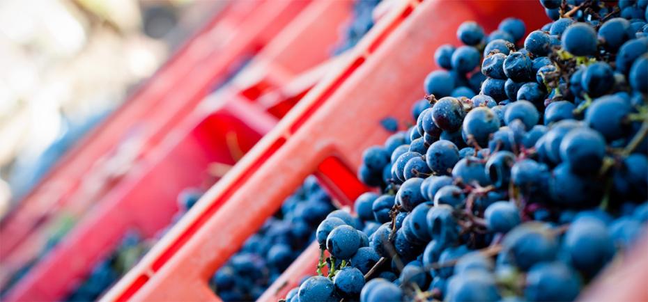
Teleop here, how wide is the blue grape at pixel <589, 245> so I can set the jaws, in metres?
Around 0.014 m
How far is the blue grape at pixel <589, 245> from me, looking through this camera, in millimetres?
Around 226 mm
